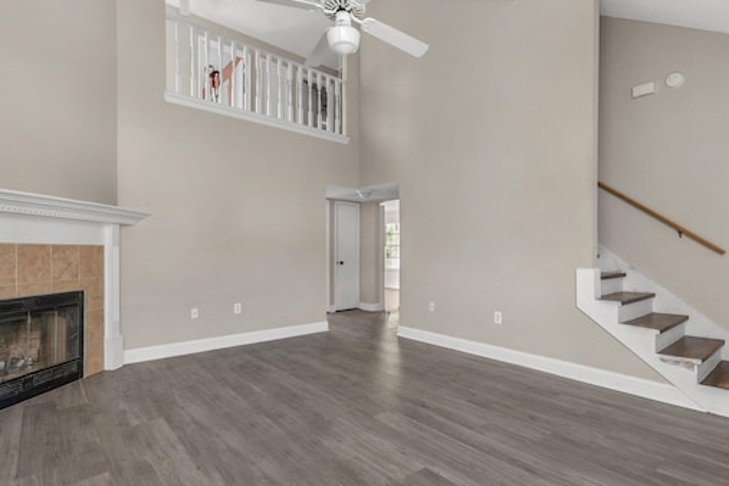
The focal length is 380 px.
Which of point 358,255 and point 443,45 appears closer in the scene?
point 443,45

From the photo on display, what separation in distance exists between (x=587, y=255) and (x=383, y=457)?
7.89ft

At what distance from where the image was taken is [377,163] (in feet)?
17.6

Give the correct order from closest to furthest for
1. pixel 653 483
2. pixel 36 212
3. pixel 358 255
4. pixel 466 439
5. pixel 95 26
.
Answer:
1. pixel 653 483
2. pixel 466 439
3. pixel 36 212
4. pixel 95 26
5. pixel 358 255

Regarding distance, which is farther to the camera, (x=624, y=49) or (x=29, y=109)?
(x=624, y=49)

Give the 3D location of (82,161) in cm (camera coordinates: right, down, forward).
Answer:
(-251, -73, 352)

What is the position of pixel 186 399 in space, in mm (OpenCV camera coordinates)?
(-1341, 1178, 2945)

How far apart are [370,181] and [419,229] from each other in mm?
1169

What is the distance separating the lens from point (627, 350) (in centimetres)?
301

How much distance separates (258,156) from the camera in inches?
186

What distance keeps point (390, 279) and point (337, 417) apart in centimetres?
750

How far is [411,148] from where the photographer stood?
15.9ft

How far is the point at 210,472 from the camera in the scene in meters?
1.99

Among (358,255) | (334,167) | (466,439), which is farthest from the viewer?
(358,255)

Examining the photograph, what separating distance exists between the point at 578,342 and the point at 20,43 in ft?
17.0

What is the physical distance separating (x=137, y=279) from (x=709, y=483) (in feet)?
14.8

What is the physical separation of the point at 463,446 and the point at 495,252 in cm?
221

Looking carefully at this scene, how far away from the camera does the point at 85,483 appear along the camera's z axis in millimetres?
1898

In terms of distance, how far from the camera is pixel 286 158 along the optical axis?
4.97 m

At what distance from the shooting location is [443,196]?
14.7ft

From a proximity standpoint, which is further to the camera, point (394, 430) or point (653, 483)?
point (394, 430)

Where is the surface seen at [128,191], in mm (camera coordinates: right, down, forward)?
(-2298, -499, 3834)

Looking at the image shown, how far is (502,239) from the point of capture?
3.89m
